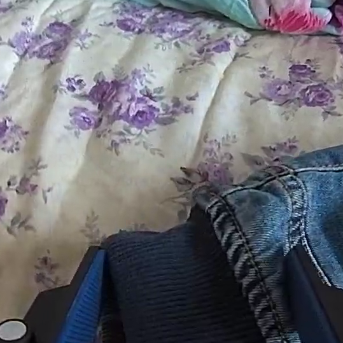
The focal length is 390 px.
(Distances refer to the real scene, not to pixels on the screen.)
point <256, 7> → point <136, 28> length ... 81 millimetres
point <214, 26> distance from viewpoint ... 250 millimetres
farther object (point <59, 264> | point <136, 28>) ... point <136, 28>
